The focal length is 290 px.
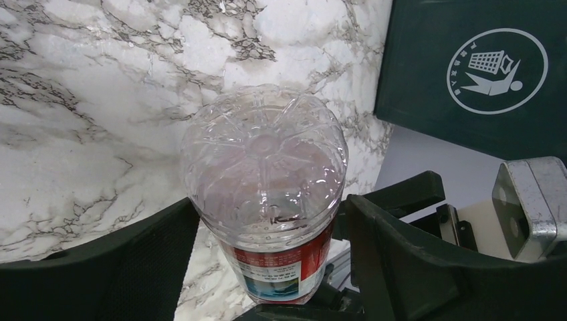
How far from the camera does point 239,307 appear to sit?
0.443 metres

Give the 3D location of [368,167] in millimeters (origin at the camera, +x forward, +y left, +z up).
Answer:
(726, -205, -8)

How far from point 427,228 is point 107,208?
248 mm

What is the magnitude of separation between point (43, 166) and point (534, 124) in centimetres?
60.5

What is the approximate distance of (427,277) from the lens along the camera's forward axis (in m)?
0.070

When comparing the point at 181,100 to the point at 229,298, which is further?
the point at 229,298

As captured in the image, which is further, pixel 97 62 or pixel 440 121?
pixel 440 121

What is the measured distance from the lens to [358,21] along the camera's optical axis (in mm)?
457

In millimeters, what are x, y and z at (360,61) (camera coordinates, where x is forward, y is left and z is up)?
(508, -131, 181)

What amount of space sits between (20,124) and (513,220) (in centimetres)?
28.6

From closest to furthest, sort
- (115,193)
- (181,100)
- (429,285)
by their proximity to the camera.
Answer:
(429,285) < (115,193) < (181,100)

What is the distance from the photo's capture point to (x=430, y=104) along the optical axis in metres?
0.540

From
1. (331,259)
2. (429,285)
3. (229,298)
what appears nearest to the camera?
(429,285)

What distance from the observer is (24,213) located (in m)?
0.188

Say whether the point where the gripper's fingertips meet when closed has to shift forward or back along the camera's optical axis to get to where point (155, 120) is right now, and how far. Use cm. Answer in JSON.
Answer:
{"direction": "forward", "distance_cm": 9.1}

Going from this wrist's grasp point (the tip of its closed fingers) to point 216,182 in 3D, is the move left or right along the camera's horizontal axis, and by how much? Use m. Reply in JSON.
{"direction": "left", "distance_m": 0.021}

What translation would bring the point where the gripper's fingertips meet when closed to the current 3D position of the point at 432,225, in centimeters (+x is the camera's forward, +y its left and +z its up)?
(5.8, -11.2, -2.6)

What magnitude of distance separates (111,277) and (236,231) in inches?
2.12

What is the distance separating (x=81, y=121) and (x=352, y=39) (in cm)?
39.7

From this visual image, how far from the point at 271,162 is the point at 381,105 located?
0.545 m

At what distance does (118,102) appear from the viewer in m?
0.212

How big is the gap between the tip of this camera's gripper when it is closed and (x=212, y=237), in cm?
22.1

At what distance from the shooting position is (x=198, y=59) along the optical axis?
255mm

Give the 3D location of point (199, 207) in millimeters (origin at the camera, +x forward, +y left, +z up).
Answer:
(123, 37, -18)

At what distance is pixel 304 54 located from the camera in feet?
1.222

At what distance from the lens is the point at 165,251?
105 mm
